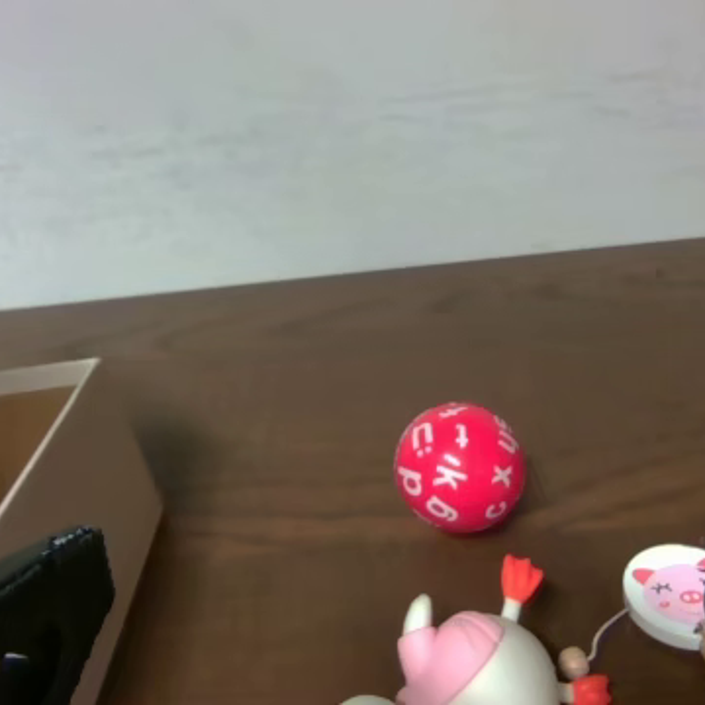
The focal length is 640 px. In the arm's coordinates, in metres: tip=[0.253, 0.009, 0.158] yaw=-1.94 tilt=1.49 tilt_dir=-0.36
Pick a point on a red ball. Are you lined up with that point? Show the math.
Red ball: pixel (459, 453)
Spot straight below the gripper: below the picture
Offset right in the picture ~ 0.008 m
Offset up in the picture ~ 0.161 m
Picture right, in the arm's axes = (cos(yaw), sin(yaw)) = (cos(-1.94), sin(-1.94)) = (-0.361, -0.933)
Picture up, in the arm's axes = (-sin(yaw), cos(yaw)) = (0.933, -0.361)
Move = offset right * picture right + offset up * picture up = 0.008 * (-0.361, -0.933) + 0.161 * (0.933, -0.361) = (0.147, -0.066) m
New position = tip + move = (0.253, 0.009) + (0.147, -0.066) = (0.400, -0.057) m
Length of the move = sqrt(0.147**2 + (-0.066)**2) = 0.161 m
Lined up (within 0.02 m)? 0.161 >= 0.02, so no
